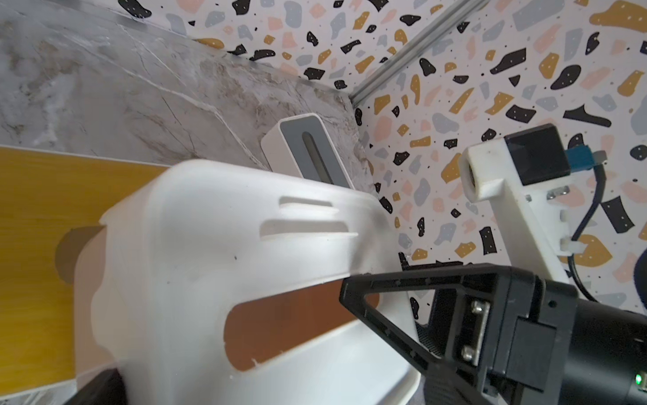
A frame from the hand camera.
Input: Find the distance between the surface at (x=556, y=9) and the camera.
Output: It's about 592 mm away.
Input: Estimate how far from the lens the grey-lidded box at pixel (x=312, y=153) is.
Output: Estimated at 544 mm.
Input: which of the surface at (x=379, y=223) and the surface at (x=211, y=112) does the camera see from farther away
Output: The surface at (x=211, y=112) is the more distant one.
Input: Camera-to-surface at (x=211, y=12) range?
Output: Estimated at 506 mm.
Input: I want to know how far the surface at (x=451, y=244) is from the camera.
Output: The surface at (x=451, y=244) sits about 704 mm away.
